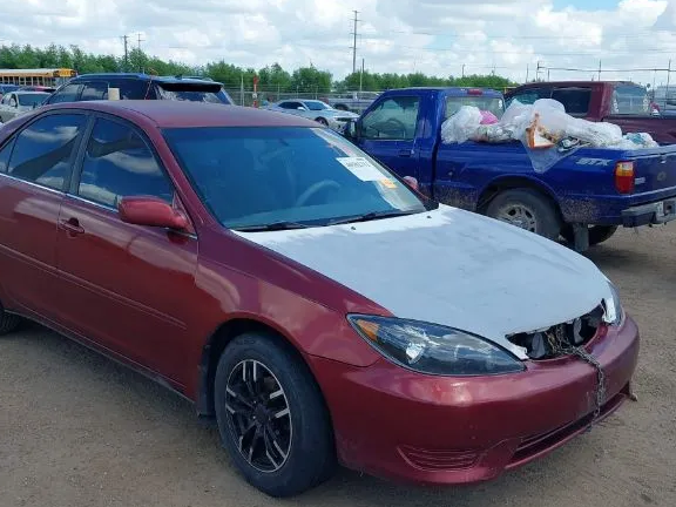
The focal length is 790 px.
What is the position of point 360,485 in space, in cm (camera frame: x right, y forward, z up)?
(10, 341, -100)

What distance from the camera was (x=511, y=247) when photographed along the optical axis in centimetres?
383

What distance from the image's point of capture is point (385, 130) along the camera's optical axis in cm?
868

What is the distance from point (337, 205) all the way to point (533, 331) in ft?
4.30

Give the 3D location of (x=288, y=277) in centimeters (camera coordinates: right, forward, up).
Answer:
(-20, 312, -10)

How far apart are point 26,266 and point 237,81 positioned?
5076 centimetres

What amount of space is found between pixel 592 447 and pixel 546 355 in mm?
967

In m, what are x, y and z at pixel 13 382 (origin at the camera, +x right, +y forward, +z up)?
(-1.85, 4.44, -0.73)

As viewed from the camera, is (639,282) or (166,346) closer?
(166,346)

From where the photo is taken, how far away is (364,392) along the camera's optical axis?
9.38 ft

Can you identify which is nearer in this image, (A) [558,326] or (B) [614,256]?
(A) [558,326]

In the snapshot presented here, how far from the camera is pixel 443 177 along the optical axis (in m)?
8.18

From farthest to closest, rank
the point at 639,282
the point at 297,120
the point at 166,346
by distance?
the point at 639,282
the point at 297,120
the point at 166,346

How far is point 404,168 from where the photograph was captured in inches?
332

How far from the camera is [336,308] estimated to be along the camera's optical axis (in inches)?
117

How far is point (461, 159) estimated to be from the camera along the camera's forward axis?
801 cm

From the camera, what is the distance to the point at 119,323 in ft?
12.7

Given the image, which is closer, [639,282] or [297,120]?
[297,120]

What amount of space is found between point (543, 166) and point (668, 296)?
65.0 inches

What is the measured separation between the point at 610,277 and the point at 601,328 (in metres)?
4.07

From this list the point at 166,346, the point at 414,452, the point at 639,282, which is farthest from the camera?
the point at 639,282

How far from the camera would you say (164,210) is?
347 centimetres

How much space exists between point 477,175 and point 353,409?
5343 millimetres
